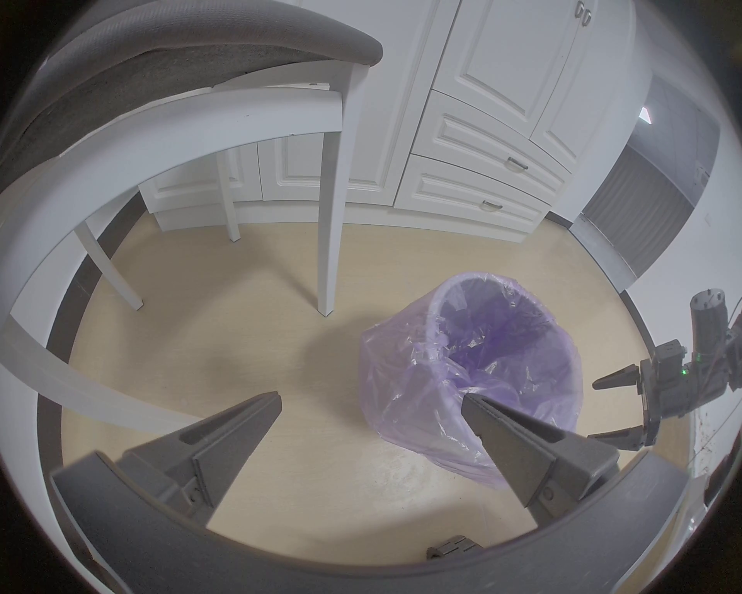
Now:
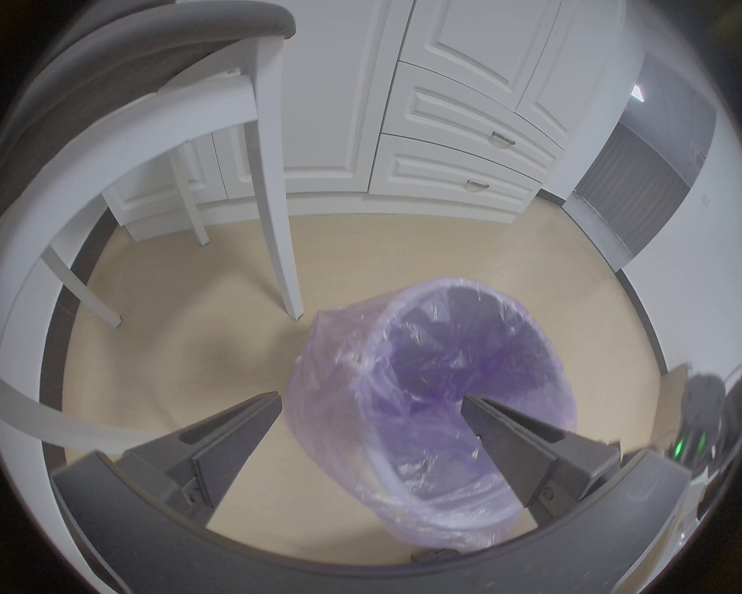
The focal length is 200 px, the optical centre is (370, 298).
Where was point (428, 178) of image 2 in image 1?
[448, 197]
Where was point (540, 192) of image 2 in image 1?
[549, 214]
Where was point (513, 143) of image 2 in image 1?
[526, 167]
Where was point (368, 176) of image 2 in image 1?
[395, 192]
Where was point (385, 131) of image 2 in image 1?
[414, 152]
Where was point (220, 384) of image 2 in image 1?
[247, 373]
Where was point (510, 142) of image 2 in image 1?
[523, 166]
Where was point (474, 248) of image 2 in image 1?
[486, 264]
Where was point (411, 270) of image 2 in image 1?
[430, 280]
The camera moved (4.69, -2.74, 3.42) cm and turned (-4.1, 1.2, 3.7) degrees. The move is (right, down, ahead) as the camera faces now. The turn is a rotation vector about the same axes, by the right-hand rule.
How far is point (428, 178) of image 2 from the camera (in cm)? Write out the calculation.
Match in image 1: (448, 197)
Lens distortion: too large to triangulate
Estimated depth ≈ 55.7 cm
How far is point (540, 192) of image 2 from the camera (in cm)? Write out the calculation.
Match in image 1: (549, 214)
Lens distortion: too large to triangulate
Estimated depth ≈ 138.2 cm
